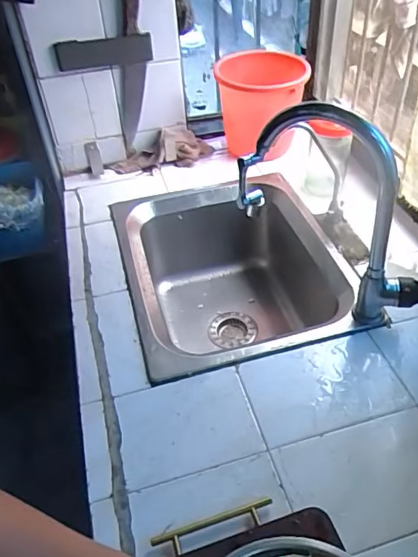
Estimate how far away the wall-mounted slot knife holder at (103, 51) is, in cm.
99.9
